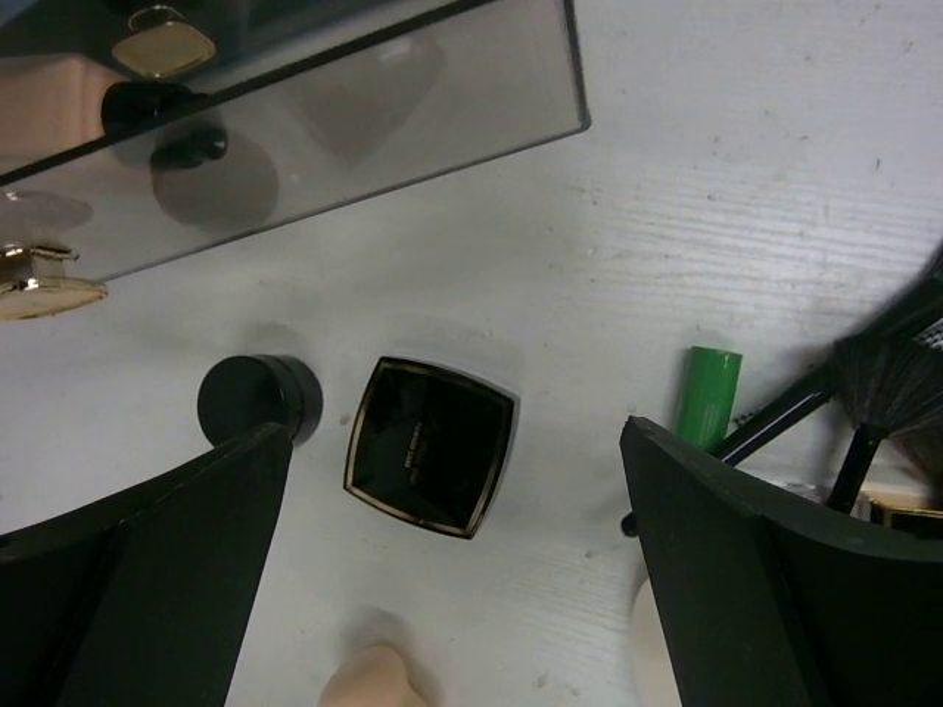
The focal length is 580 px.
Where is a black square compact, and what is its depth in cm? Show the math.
Location: (430, 438)
Opposite edges: (403, 521), (453, 371)
Size in pixels = √((453 - 403)² + (521 - 371)²) = 158 px
Real size ≈ 6.7 cm
Distance = focal length × real size / size in pixels = 580 × 6.7 / 158 = 24.6 cm
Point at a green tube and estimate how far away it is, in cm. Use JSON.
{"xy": [712, 374], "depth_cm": 21.7}
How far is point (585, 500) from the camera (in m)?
0.244
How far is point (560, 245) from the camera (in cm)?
24.5
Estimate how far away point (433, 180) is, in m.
0.259
